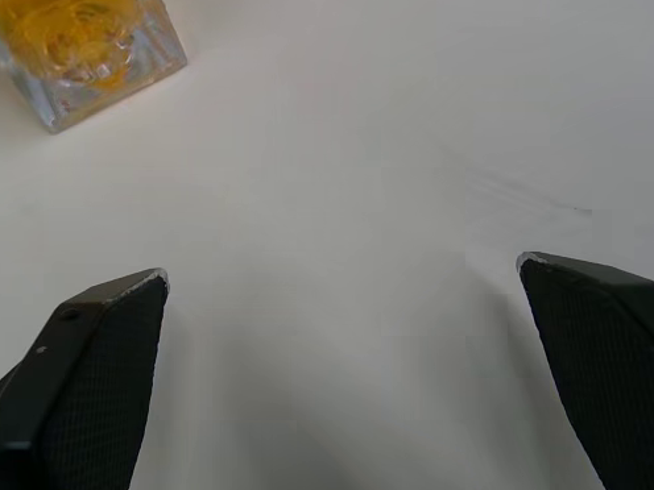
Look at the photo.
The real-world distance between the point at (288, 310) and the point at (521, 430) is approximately 5.3 centimeters.
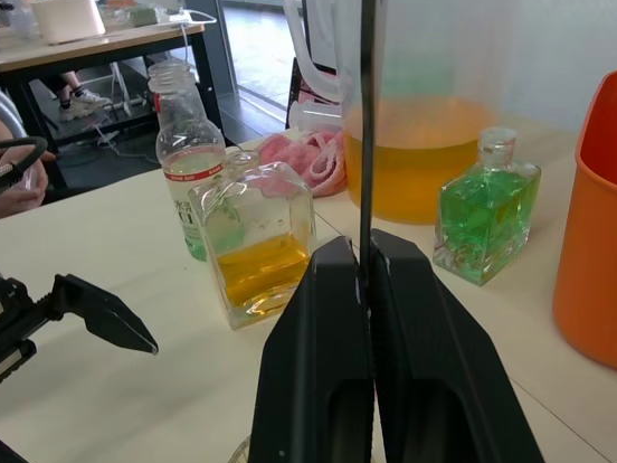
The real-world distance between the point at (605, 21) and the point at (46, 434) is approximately 83.3 centimeters.
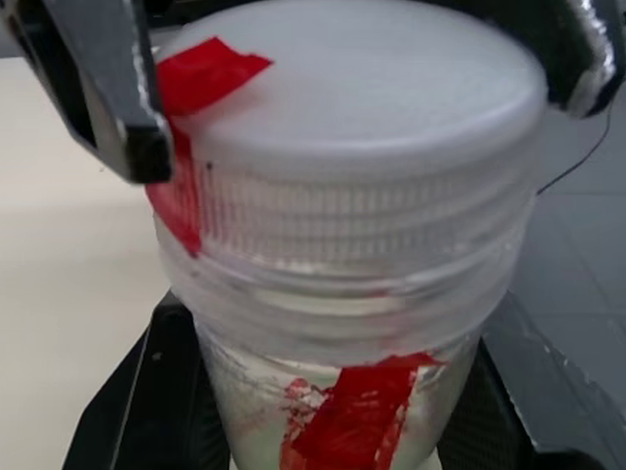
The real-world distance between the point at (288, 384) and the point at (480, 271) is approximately 2.1 centimeters.
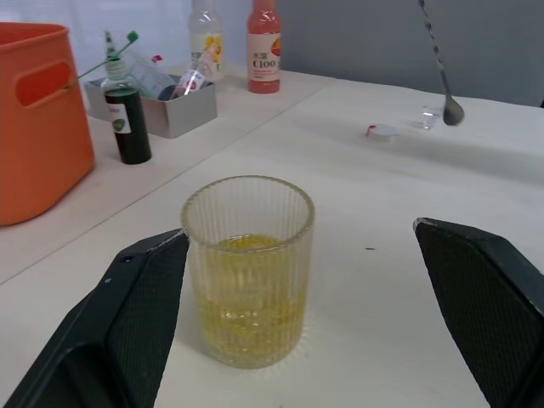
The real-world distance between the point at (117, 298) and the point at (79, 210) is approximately 31.4 centimeters.
